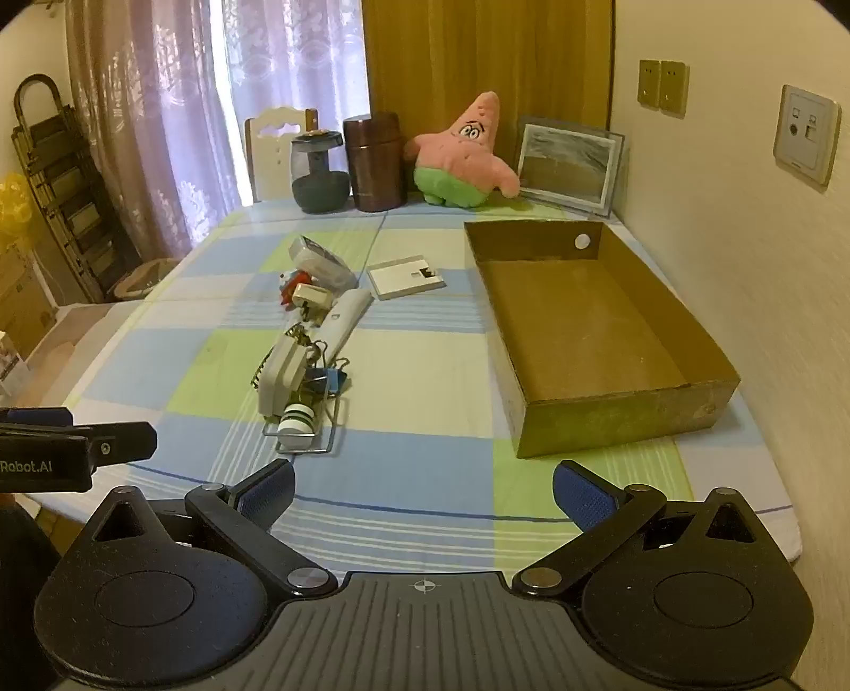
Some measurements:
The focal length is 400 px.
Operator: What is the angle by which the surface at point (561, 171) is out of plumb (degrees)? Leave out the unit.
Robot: 14
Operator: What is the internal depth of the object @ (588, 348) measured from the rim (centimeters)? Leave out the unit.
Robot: 6
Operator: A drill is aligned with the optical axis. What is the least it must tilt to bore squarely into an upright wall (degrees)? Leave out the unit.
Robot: 40
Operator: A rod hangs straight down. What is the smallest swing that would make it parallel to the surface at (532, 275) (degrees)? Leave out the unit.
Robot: 89
